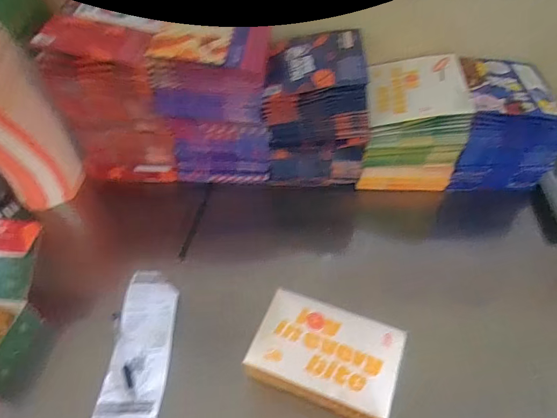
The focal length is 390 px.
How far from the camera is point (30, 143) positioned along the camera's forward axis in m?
0.624

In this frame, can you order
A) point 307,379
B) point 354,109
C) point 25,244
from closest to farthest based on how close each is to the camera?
point 307,379
point 25,244
point 354,109

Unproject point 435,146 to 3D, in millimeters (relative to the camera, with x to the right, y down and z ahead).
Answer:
(264, -104, 643)

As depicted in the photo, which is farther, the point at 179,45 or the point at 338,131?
the point at 338,131

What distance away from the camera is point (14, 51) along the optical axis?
592 mm

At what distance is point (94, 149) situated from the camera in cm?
70.1

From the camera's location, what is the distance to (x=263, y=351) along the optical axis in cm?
47.0

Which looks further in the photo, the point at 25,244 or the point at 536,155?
the point at 536,155

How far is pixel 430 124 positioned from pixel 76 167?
629 mm

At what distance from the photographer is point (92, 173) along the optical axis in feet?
2.481

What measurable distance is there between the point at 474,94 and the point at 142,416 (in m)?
0.671

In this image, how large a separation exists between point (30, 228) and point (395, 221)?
0.633m

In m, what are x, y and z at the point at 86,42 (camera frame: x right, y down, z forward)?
(-0.276, -0.240, 0.576)

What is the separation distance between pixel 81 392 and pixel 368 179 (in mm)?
598

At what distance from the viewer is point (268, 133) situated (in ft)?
2.148

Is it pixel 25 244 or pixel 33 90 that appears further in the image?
pixel 33 90

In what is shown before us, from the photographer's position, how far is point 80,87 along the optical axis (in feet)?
1.962

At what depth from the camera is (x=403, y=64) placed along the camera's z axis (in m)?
0.705

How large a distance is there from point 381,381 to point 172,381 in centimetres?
30.5

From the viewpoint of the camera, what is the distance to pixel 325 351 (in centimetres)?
46.6

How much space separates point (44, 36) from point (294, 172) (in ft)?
1.397

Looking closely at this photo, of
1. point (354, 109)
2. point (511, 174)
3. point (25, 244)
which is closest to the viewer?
point (25, 244)

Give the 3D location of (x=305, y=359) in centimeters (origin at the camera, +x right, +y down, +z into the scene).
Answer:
(3.3, 17.9, 46.4)
